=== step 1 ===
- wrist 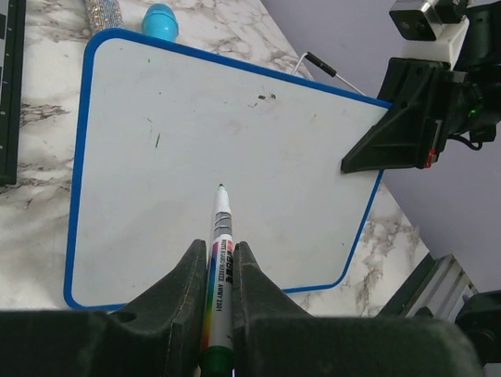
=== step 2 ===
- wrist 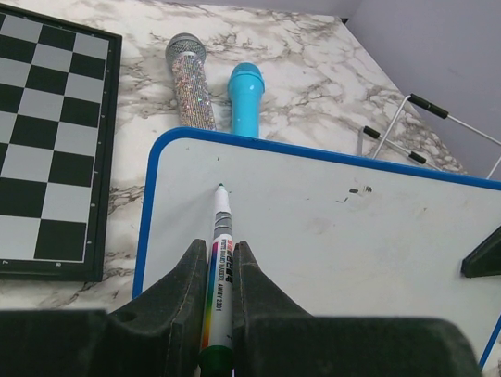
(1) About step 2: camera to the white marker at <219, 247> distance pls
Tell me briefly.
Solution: Roughly 14.2 cm.
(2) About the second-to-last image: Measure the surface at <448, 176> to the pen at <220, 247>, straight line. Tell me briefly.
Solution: I get 69.9 cm.
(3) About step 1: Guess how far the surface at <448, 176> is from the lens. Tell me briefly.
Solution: Depth: 71.6 cm.
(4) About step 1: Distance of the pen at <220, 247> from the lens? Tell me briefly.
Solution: That's 14.3 cm.
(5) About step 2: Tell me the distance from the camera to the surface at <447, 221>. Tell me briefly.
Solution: Roughly 26.3 cm from the viewpoint.
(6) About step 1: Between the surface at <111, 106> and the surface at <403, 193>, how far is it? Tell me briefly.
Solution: I'd say 68.7 cm.
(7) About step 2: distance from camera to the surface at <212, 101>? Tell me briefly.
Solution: 48.2 cm.
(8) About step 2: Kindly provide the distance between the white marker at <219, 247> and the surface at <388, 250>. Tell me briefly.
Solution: 16.1 cm
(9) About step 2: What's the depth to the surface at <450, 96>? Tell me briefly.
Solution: It's about 70.2 cm away.
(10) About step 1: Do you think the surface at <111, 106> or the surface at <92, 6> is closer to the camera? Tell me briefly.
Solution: Going with the surface at <111, 106>.
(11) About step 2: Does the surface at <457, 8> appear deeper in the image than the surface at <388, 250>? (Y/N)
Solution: Y
